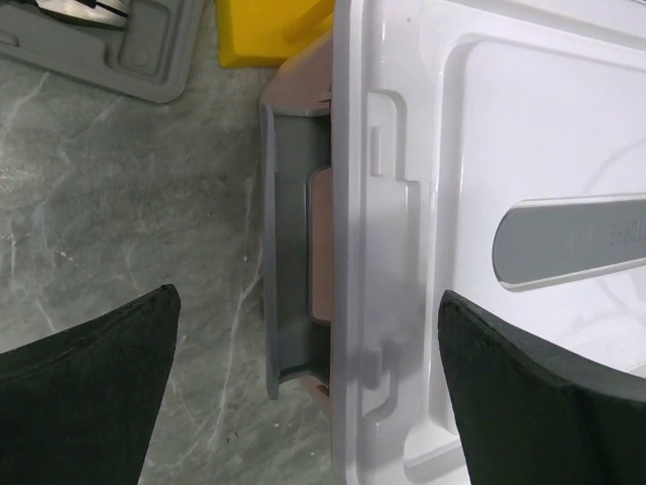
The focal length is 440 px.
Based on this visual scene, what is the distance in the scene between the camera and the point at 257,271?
0.942 feet

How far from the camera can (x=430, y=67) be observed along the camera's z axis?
0.453ft

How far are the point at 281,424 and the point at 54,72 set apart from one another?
259 mm

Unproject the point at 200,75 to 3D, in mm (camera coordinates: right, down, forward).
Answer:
(-71, -96, 251)

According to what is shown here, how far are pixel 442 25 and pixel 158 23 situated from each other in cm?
16.1

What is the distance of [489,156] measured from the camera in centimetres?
15.8

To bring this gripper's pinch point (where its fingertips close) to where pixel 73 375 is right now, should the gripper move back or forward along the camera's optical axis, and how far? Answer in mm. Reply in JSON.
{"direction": "back", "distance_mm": 63}

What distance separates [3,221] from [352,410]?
19.5 cm

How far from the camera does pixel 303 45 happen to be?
0.850 ft

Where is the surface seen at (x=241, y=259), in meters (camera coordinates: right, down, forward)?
(-0.052, 0.011, 0.280)

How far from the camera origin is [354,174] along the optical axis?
13.1cm

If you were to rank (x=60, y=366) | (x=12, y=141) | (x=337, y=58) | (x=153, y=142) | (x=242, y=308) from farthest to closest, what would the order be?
(x=242, y=308) → (x=153, y=142) → (x=12, y=141) → (x=337, y=58) → (x=60, y=366)

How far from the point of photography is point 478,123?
0.502ft

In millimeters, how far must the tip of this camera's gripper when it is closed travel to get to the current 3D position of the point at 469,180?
70

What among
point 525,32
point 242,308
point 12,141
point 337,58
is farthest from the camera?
point 242,308

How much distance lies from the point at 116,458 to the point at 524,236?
0.519 ft

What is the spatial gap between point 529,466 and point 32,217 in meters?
0.241

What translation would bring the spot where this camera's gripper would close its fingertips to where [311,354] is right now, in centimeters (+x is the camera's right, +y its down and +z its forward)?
(0.1, 2.4, 1.6)

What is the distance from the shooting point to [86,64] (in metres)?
0.206

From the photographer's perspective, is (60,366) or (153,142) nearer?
(60,366)

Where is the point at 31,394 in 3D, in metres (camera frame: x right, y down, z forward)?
(-0.050, 0.026, 0.074)

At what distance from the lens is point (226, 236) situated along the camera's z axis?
27.3 centimetres

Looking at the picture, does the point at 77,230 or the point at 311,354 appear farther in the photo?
the point at 77,230

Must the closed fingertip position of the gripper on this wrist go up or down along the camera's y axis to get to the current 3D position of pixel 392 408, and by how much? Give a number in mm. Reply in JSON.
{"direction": "down", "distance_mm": 40}

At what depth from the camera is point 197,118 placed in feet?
0.833

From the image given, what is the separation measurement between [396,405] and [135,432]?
0.280 feet

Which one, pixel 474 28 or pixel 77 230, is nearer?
pixel 474 28
